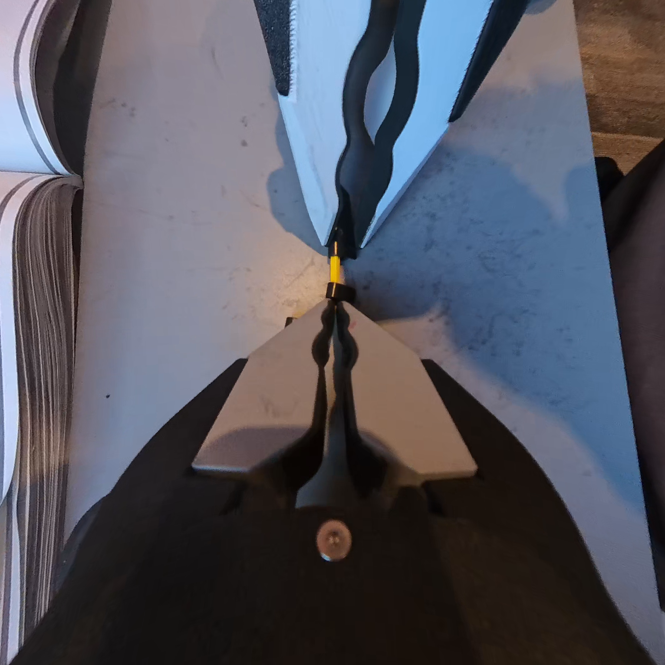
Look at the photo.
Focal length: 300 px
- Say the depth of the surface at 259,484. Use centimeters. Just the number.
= 6.3
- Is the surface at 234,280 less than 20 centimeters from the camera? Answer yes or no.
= yes
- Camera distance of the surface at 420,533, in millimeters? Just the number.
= 51
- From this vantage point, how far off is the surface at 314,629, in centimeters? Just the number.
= 4.1
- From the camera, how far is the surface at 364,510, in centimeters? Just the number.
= 14.0
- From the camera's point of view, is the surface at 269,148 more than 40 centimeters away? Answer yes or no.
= no
